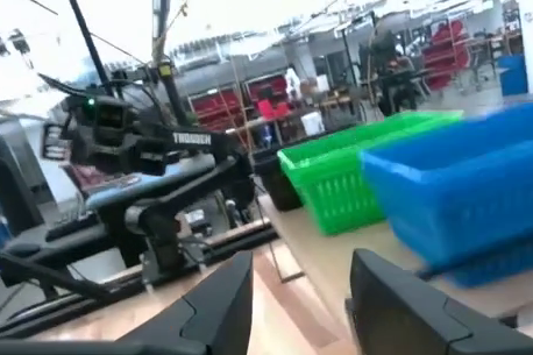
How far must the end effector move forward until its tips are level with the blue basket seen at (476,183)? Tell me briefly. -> 11.3 centimetres.
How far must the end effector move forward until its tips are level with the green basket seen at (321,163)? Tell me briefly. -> 22.2 centimetres.
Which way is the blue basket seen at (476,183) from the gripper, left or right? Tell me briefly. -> Right.
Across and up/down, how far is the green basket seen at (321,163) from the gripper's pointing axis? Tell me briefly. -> It's 3.8 centimetres right and 2.8 centimetres down.
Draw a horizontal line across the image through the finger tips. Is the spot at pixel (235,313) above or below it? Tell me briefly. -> The spot at pixel (235,313) appears below the finger tips in the image.
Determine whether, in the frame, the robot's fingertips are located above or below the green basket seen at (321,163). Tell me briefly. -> In the frame, the robot's fingertips are below the green basket seen at (321,163).
